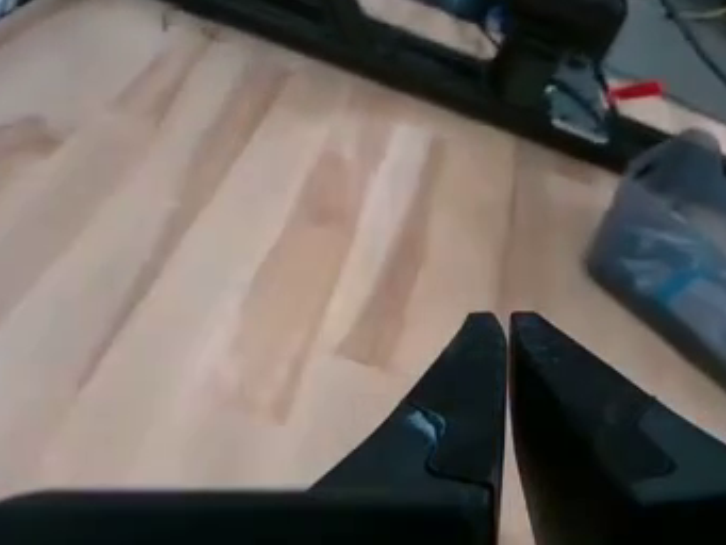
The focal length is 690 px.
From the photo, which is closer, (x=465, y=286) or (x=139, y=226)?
(x=139, y=226)

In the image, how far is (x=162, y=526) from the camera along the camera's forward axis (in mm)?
37

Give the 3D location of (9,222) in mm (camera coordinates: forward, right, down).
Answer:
(373, -176, -26)

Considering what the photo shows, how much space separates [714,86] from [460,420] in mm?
3403

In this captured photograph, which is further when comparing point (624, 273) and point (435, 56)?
point (435, 56)

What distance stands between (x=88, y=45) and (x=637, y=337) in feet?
1.376

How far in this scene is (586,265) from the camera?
1.543 feet

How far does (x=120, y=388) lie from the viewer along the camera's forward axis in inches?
12.75

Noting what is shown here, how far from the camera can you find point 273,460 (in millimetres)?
318

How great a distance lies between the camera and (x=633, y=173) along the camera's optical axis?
42.0 centimetres

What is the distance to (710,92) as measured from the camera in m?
2.881

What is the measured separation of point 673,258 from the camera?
0.421 m

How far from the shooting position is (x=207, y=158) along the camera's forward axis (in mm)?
445

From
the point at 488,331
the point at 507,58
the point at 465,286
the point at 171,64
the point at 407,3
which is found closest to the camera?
the point at 488,331

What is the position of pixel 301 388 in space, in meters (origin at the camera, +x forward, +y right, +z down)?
(0.346, -0.028, 0.056)

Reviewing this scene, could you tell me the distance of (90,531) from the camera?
0.038 metres

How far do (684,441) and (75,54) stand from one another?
502mm

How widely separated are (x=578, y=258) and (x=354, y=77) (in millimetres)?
233

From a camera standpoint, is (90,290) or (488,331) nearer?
(488,331)

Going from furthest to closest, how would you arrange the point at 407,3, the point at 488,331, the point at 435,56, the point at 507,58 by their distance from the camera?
the point at 407,3, the point at 435,56, the point at 507,58, the point at 488,331

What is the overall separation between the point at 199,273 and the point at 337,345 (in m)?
0.082

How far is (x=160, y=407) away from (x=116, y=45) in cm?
29.6

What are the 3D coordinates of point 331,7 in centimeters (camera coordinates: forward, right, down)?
(54.7, -2.4, -21.0)
